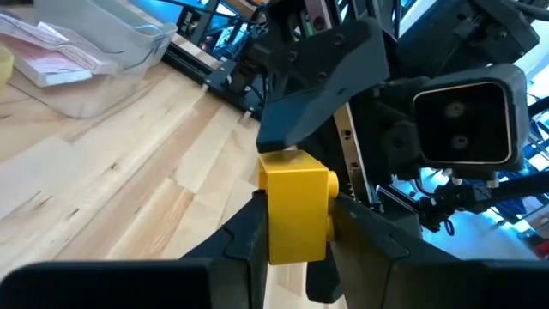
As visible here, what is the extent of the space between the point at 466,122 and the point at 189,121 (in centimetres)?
42.6

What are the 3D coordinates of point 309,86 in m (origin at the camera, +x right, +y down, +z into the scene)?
(0.017, -0.036, 0.140)

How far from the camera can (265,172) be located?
0.302 ft

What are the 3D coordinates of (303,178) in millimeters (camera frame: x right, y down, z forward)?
(9, 7, 89)

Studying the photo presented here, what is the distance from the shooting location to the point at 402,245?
65mm

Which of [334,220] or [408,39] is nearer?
[334,220]

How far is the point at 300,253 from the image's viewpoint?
93mm

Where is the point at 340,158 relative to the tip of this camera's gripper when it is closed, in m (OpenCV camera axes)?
(0.029, -0.018, 0.059)

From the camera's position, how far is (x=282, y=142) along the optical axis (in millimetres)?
92

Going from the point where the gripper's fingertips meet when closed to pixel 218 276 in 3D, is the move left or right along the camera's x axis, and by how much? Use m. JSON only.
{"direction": "left", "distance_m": 0.018}

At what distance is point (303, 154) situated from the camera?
0.110 meters

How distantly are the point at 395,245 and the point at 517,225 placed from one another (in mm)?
5449

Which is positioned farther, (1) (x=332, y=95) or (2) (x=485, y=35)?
(2) (x=485, y=35)

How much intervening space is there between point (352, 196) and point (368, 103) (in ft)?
0.188

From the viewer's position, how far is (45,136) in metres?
0.312

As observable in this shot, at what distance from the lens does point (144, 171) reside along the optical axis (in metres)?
0.354

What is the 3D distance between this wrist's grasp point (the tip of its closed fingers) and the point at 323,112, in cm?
3.8

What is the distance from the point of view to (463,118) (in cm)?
14.4

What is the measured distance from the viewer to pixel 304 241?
0.302ft

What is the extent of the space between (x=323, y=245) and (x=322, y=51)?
9.1 centimetres

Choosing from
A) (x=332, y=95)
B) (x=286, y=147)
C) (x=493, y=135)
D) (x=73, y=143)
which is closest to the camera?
(x=286, y=147)

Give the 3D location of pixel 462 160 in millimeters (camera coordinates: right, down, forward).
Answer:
(101, 2, 150)

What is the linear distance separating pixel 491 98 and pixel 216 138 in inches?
16.47

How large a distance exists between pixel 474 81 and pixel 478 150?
3.6 centimetres

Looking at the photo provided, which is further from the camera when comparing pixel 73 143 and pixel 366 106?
pixel 73 143

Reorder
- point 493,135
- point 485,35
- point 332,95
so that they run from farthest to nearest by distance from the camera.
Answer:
1. point 485,35
2. point 493,135
3. point 332,95

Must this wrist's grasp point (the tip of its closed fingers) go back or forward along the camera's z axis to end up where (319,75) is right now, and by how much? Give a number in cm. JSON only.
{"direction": "forward", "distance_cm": 2.7}
